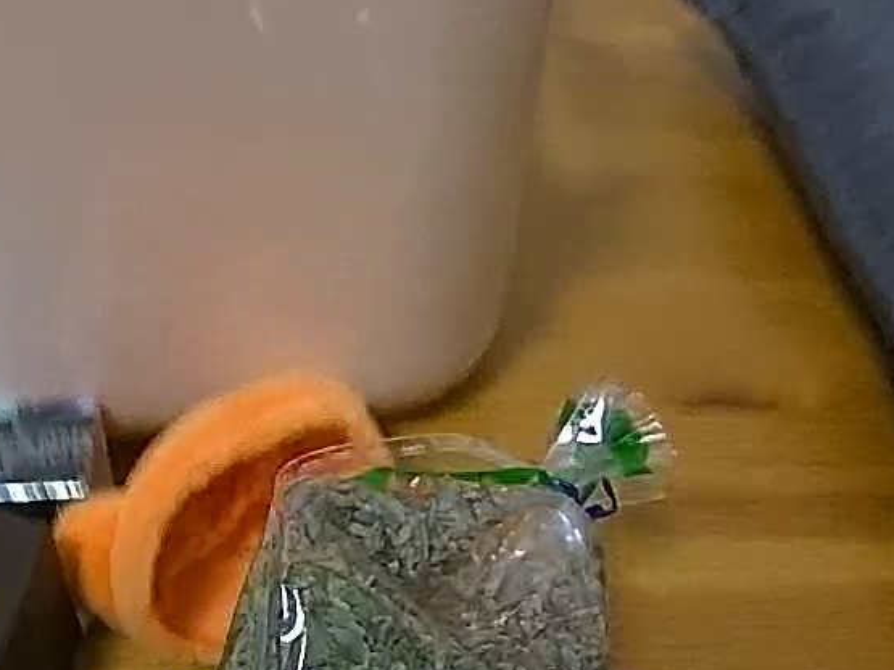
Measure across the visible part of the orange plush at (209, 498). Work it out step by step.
Actual span ≈ 5.5 cm
Endpoints: (108, 622), (312, 375)
Span in the image = √((312 − 108)² + (622 − 375)²) = 320 px
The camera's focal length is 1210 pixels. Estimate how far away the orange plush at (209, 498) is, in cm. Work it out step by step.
Depth = focal length × actual span ÷ span in the image = 1210 × 5.5 ÷ 320 = 20.8 cm
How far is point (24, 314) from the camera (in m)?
0.208
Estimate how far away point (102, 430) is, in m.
0.225
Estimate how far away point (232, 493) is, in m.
0.207
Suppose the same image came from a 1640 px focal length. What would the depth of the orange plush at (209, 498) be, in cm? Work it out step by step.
Depth = focal length × actual span ÷ span in the image = 1640 × 5.5 ÷ 320 = 28.2 cm
